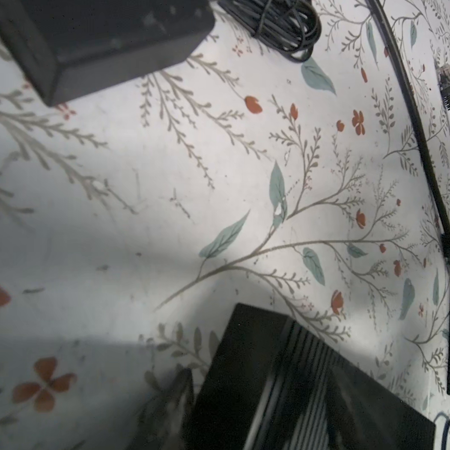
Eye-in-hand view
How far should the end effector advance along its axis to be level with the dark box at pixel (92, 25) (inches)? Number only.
0.6
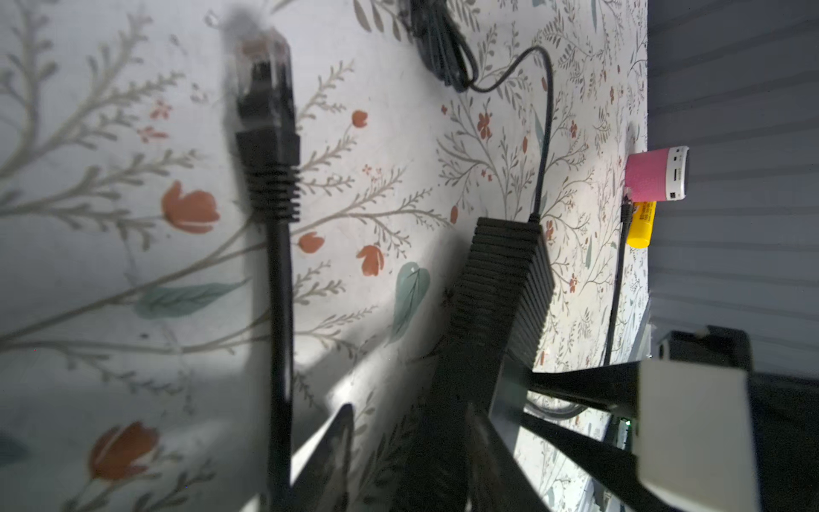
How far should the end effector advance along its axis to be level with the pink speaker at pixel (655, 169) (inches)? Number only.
11.8
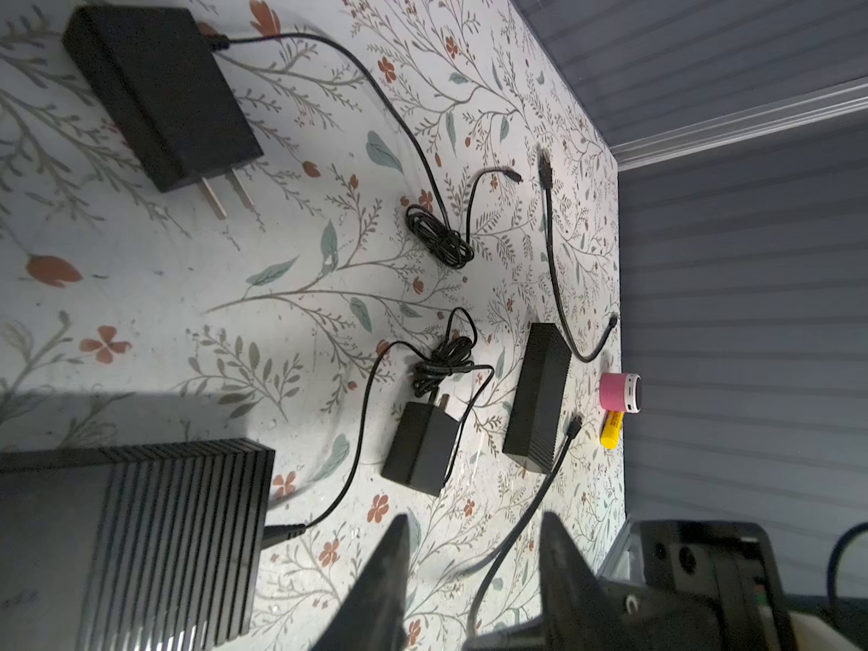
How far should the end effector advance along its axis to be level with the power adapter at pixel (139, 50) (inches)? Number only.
3.3
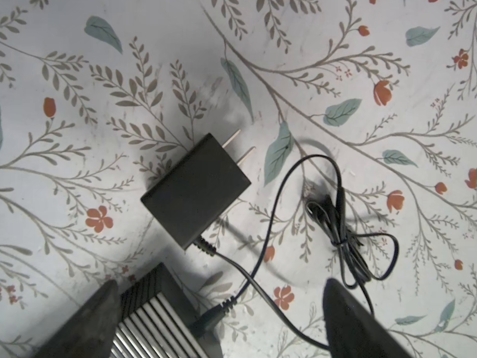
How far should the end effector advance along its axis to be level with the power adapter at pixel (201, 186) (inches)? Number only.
1.9
